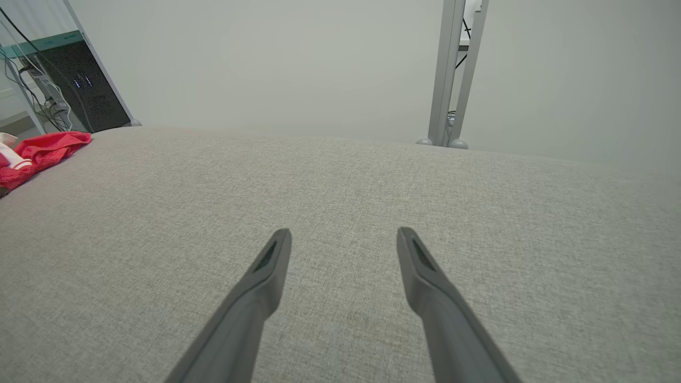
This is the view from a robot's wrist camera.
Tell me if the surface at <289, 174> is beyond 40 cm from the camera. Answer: No.
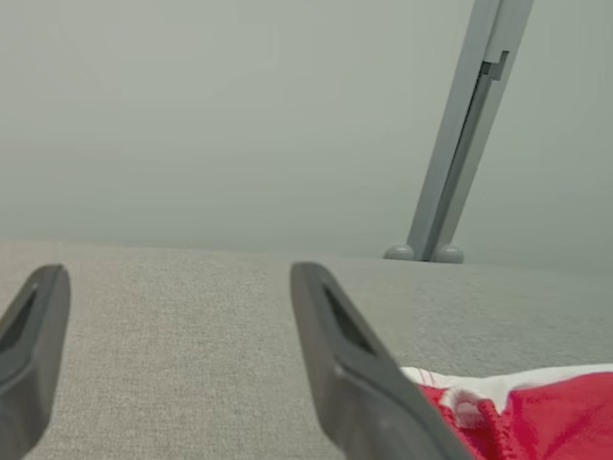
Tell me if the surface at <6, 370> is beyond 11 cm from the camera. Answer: No.
